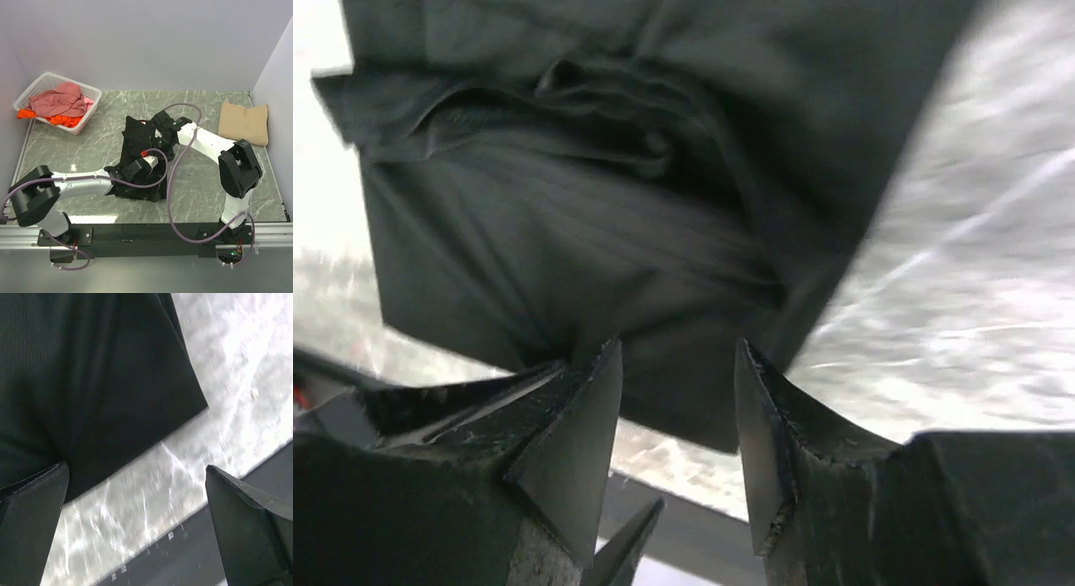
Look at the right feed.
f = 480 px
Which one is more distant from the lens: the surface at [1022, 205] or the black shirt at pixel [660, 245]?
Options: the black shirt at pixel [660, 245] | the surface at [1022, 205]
the black shirt at pixel [660, 245]
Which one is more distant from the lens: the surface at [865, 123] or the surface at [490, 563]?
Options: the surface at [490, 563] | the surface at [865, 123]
the surface at [865, 123]
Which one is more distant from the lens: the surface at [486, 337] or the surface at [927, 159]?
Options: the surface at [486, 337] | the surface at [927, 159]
the surface at [486, 337]
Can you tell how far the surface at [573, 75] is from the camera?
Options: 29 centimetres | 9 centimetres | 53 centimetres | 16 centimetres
16 centimetres
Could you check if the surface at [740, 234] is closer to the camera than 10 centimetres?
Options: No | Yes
No
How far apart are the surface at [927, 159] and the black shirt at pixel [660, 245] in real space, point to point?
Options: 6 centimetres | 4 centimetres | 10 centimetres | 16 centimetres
10 centimetres
